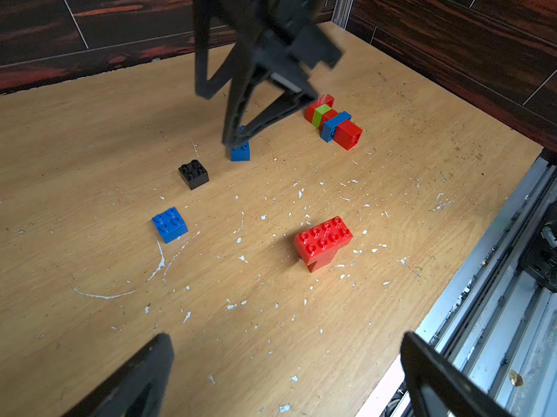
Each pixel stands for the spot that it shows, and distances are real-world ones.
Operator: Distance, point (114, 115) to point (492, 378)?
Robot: approx 0.658 metres
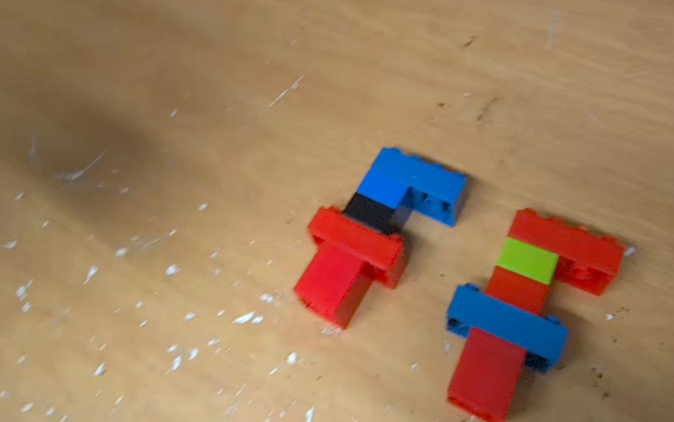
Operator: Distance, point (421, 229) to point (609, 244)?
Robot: approx 0.117 metres
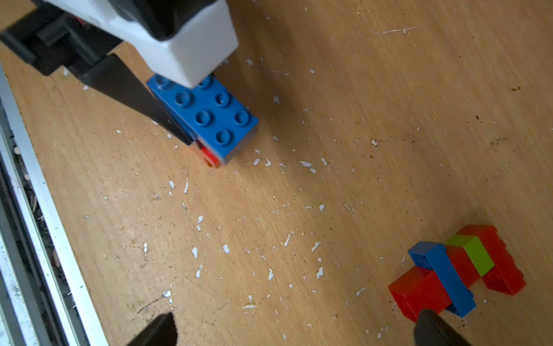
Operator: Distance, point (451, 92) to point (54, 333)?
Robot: approx 0.477 metres
